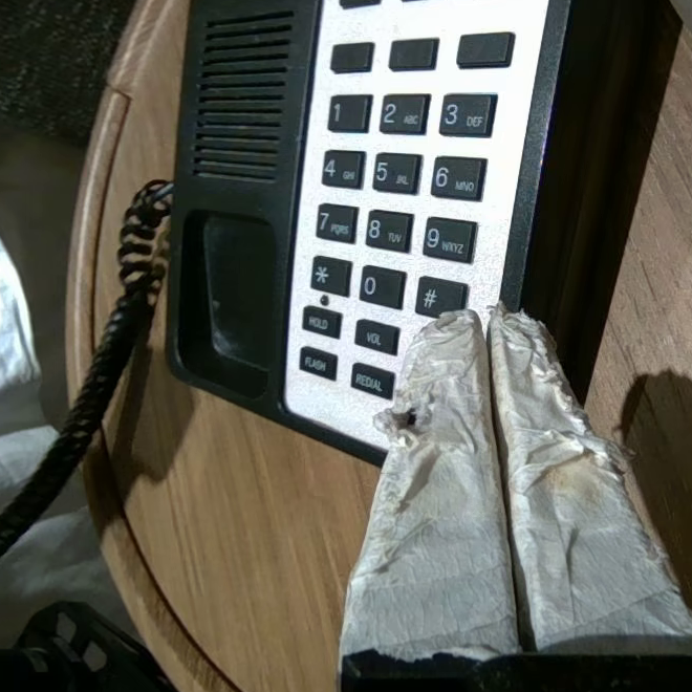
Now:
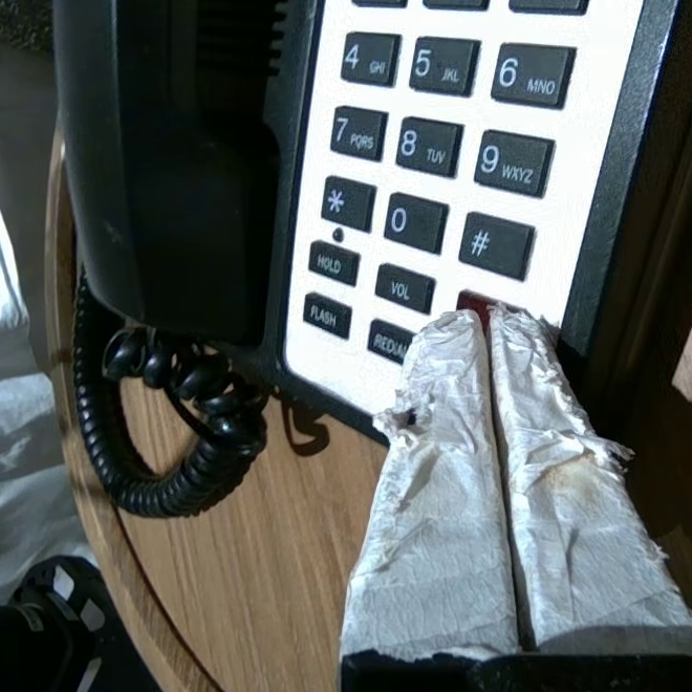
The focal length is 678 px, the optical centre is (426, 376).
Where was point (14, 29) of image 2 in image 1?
[35, 119]
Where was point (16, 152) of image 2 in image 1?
[31, 225]
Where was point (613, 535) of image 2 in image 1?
on the gripper
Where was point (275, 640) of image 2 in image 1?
[274, 626]
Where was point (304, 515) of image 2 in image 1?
[298, 513]
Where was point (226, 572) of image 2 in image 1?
[231, 572]
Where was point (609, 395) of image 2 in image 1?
hidden
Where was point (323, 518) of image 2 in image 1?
[314, 513]
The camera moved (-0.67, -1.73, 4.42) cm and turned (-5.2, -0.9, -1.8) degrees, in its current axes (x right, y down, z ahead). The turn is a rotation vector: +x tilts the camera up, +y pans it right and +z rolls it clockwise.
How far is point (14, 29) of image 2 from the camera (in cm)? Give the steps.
Match in image 1: (35, 119)
Lens distortion: too large to triangulate
Estimated depth ≈ 40.6 cm
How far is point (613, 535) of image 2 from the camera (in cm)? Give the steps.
Match in image 1: it moves with the camera, so can't triangulate
Estimated depth ≈ 8.2 cm
